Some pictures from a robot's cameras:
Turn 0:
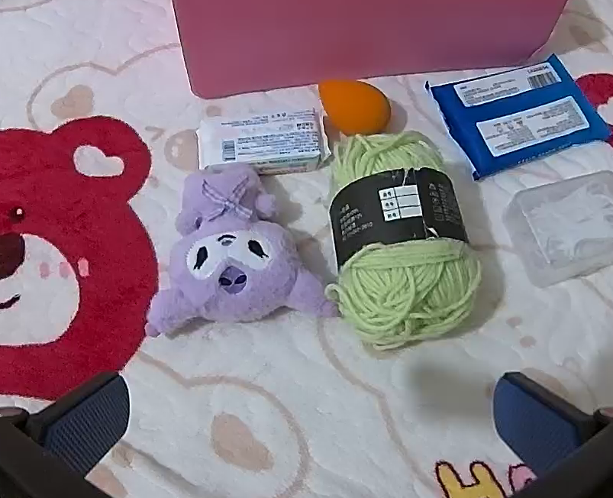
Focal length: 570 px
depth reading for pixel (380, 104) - 37 cm
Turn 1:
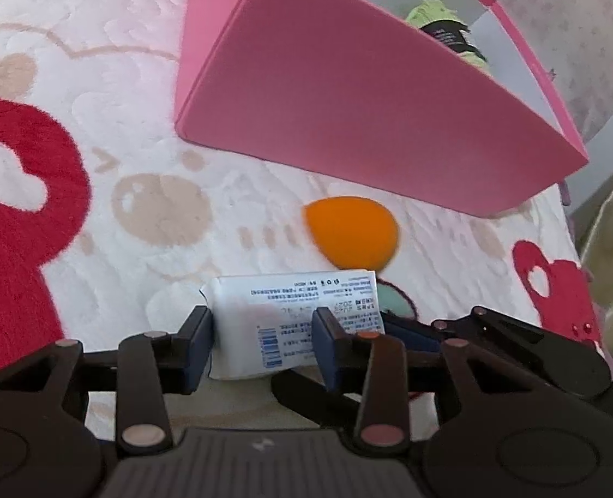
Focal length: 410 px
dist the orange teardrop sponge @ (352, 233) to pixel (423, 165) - 7 cm
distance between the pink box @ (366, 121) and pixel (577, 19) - 40 cm
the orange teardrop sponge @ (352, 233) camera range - 20 cm
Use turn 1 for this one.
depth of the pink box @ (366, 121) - 20 cm
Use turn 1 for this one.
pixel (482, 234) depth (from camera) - 32 cm
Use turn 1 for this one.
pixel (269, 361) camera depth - 15 cm
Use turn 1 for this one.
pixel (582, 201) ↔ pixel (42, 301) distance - 100 cm
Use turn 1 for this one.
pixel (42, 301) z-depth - 13 cm
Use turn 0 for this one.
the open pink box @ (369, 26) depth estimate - 36 cm
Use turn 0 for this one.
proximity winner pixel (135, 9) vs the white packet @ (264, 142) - the white packet @ (264, 142)
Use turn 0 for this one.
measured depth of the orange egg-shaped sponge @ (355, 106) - 37 cm
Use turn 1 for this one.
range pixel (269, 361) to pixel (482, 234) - 24 cm
